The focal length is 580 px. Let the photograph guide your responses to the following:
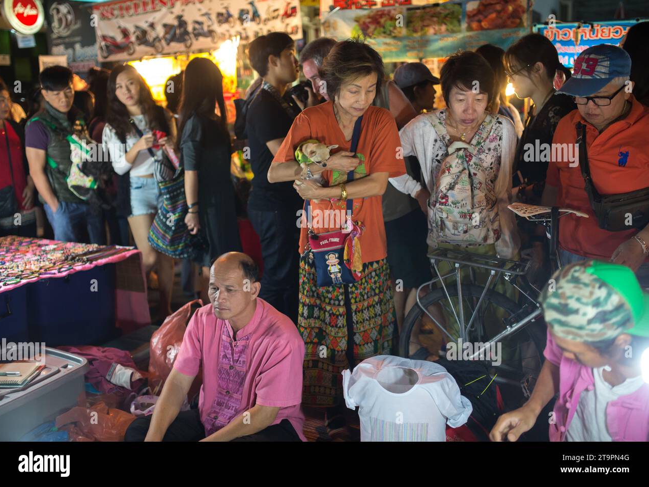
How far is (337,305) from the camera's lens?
2.84m

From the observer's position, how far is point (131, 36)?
260 inches

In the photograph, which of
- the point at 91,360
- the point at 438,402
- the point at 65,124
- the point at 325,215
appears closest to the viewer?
the point at 438,402

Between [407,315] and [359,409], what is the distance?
99 cm

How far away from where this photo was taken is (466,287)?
3.10 m

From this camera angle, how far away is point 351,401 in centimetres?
232

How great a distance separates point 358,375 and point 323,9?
4.03 meters

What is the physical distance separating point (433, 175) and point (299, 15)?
322cm

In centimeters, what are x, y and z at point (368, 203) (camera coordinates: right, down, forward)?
(21, -19, 277)

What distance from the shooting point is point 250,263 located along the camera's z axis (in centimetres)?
241

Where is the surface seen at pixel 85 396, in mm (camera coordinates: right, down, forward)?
(-1269, 811, 3057)

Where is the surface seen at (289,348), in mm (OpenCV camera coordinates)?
(-143, 425, 2340)

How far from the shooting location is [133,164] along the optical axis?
424cm

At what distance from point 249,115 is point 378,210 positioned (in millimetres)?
1051

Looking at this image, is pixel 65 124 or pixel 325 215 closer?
pixel 325 215

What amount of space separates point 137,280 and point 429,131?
7.41 feet

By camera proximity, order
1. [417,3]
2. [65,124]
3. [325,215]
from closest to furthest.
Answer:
[325,215]
[65,124]
[417,3]

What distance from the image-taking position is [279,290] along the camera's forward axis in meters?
3.51

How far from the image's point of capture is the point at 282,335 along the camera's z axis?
2.36 m

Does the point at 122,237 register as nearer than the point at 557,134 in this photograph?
No

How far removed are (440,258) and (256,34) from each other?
12.6 ft

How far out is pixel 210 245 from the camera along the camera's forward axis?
423 cm
